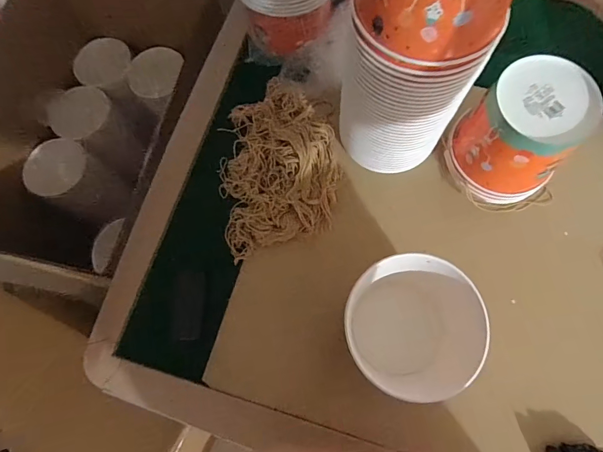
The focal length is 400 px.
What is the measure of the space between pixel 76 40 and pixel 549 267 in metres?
1.30

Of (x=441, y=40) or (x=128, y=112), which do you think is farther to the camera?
(x=128, y=112)

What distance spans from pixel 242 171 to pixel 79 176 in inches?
26.75

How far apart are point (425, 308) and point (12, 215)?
3.332ft

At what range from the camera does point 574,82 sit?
494 mm

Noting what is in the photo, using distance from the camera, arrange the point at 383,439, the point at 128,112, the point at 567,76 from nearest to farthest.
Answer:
the point at 567,76 < the point at 383,439 < the point at 128,112

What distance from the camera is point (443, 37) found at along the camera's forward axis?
357mm

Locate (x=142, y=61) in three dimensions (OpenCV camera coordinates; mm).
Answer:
(-453, -470, 1131)

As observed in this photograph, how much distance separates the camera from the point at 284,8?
22.60 inches

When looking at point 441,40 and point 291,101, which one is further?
point 291,101

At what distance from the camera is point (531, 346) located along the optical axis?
0.67 metres

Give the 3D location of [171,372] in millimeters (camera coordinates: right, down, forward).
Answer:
(-185, 209, 575)

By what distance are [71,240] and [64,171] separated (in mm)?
197

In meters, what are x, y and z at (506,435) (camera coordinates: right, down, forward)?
(0.279, 0.284, 0.536)

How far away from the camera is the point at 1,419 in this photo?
84.9cm

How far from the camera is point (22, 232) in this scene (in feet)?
3.41

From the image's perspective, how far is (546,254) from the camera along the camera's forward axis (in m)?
0.66

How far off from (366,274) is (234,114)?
36.7 centimetres

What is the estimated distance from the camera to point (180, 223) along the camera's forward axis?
0.63 metres

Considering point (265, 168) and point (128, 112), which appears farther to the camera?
point (128, 112)

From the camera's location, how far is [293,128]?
2.031ft

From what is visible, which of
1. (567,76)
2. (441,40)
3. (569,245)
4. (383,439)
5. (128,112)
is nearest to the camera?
(441,40)

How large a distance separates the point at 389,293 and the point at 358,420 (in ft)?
0.61
